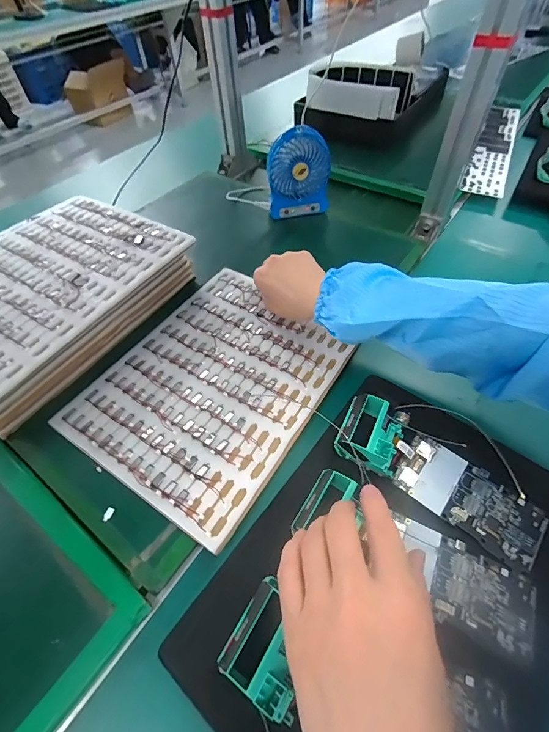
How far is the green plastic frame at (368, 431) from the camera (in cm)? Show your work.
Edges: (380, 397), (352, 461)
True span ≈ 7.2 cm
Apparent span = sqrt((380 - 352)^2 + (461 - 397)^2) = 70 px
Focal length ≈ 350 px
Distance = focal length * true span / apparent span = 350 * 7.2 / 70 = 36.0 cm
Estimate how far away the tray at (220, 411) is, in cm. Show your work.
Edges: (255, 287), (115, 479)
True span ≈ 28.4 cm
Apparent span = sqrt((255 - 115)^2 + (479 - 287)^2) = 238 px
Distance = focal length * true span / apparent span = 350 * 28.4 / 238 = 41.8 cm
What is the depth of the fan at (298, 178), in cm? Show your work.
Edges: (298, 124), (298, 217)
True span ≈ 15.6 cm
Apparent span = 217 - 124 = 93 px
Distance = focal length * true span / apparent span = 350 * 15.6 / 93 = 58.7 cm
